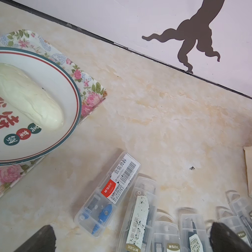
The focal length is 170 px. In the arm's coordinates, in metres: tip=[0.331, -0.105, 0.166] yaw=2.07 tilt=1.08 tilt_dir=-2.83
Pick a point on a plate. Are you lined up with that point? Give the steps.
Plate: pixel (51, 84)
Spot straight below the gripper: (91, 248)
Offset right in the picture ≈ -0.103 m
Offset up in the picture ≈ 0.227 m
Picture right, in the arm's axes = (cos(yaw), sin(yaw)) = (cos(2.07), sin(2.07)) = (-0.479, 0.878)
Picture up, in the arm's axes = (-sin(yaw), cos(yaw)) = (-0.878, -0.479)
Move = offset right × picture right + offset up × picture up = -0.103 × (-0.479, 0.878) + 0.227 × (-0.878, -0.479) = (-0.150, -0.199) m
Target = tip + move = (0.331, -0.105) + (-0.150, -0.199) = (0.181, -0.304) m
Length of the move = √((-0.150)² + (-0.199)²) = 0.249 m
Lined up (within 0.02 m)? 0.249 ≥ 0.02, so no
